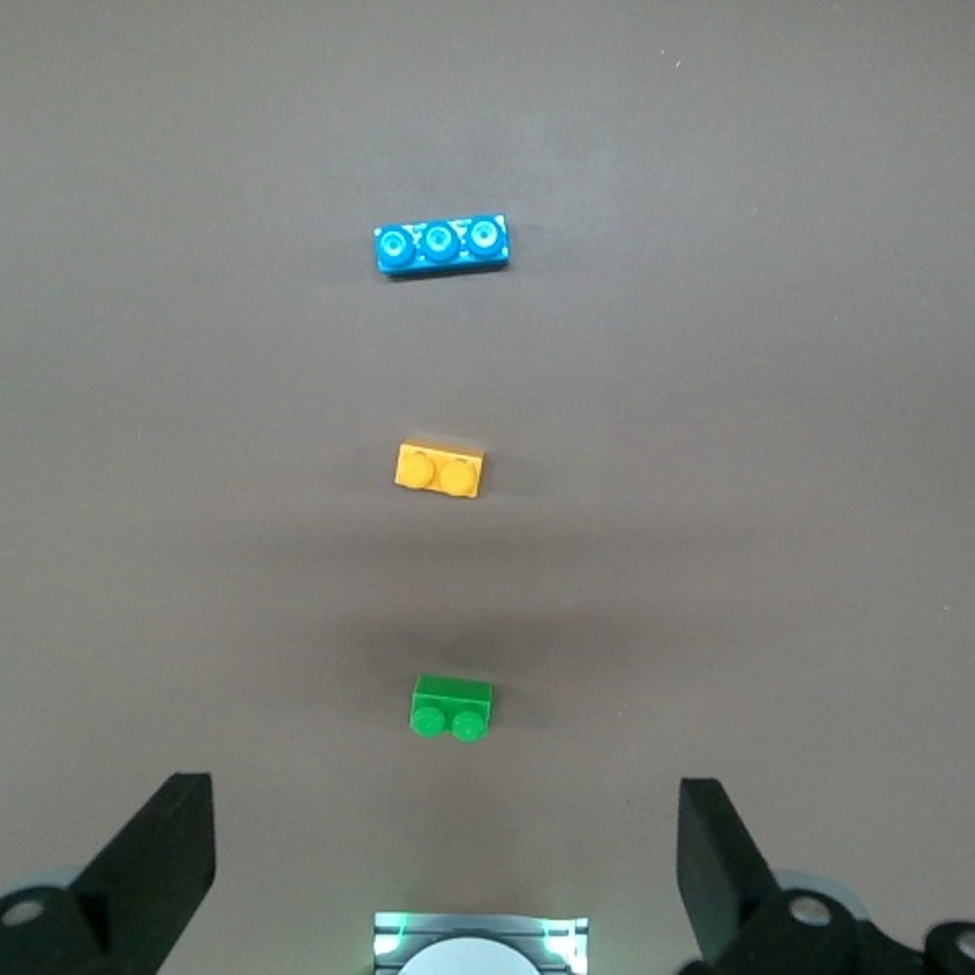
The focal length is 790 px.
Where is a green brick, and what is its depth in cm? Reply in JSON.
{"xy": [451, 707], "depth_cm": 62.7}
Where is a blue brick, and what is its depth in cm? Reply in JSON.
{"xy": [441, 244], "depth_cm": 55.3}
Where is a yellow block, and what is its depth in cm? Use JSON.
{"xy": [439, 470], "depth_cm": 59.5}
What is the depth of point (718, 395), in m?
0.615
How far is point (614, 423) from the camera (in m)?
0.621
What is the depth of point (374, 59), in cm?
56.6
